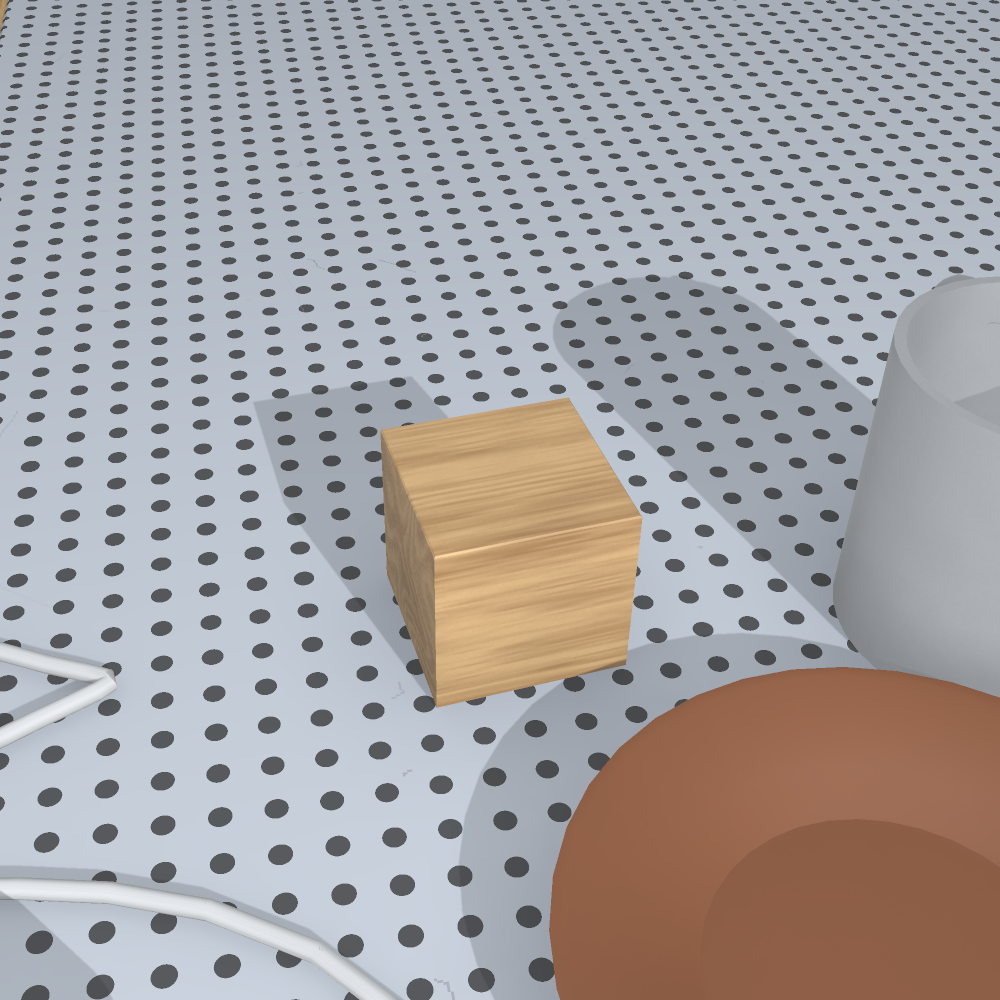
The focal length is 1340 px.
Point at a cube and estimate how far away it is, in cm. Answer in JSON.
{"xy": [508, 549], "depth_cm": 32.0}
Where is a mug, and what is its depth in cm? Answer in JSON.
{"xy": [931, 497], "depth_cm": 32.2}
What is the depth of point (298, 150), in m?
0.600
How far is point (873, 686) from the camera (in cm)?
33.0
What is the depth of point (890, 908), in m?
0.300
